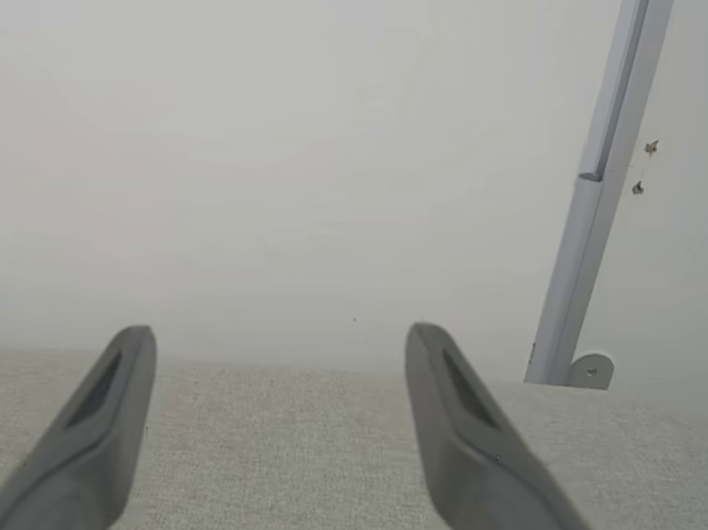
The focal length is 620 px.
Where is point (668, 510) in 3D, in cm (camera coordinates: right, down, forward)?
(16.4, 12.9, 35.6)

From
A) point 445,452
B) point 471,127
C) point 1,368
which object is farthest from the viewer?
point 471,127

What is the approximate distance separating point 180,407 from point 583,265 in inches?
17.13

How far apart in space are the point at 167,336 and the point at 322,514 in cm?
32.2

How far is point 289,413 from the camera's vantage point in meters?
0.388

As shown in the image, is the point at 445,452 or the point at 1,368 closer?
the point at 445,452

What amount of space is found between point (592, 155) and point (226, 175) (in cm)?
33.4

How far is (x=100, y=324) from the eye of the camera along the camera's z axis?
1.897 ft

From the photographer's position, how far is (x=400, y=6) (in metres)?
0.477

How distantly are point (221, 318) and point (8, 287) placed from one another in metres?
0.208

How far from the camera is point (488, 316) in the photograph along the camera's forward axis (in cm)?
60.2

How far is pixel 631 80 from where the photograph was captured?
57.0 centimetres

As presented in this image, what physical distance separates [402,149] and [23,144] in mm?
326

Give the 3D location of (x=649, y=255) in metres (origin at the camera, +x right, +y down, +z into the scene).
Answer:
(0.286, -0.011, 0.651)

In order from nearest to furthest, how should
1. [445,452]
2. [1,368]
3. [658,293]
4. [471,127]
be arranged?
[445,452]
[1,368]
[471,127]
[658,293]

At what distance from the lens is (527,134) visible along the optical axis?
53.0 cm

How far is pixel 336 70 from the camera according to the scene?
49.4cm

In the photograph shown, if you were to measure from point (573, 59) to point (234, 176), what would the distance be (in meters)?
0.288

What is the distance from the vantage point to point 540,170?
545 mm

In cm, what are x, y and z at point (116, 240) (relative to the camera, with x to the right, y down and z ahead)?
(-21.6, -2.2, 54.2)

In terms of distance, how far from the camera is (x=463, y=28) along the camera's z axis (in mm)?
489

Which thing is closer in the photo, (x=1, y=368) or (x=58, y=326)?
(x=1, y=368)

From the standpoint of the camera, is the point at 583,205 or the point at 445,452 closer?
the point at 445,452
